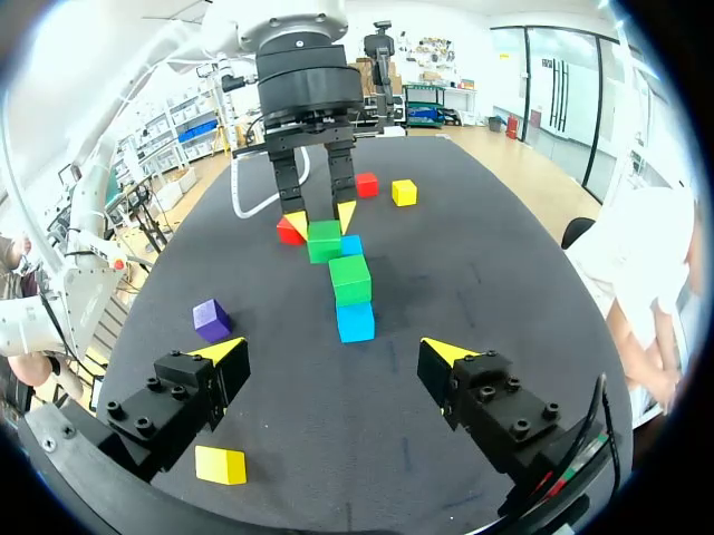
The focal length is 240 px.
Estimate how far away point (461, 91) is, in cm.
321.6
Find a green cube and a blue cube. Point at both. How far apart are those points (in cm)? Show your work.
Green cube: pixel (350, 275), depth ≈ 18.5 cm
Blue cube: pixel (355, 318), depth ≈ 19.1 cm
Gap across the image ≈ 3.6 cm
Depth gap = 19.1 - 18.5 = 0.6 cm
Straight-line distance = √(gap across the image² + depth gap²) = √(3.6² + 0.6²) = 3.6 cm
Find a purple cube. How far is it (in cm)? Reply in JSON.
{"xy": [212, 322], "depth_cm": 20.1}
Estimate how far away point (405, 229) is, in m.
0.311
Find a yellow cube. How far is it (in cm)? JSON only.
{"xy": [403, 188], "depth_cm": 33.4}
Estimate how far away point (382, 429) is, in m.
0.145
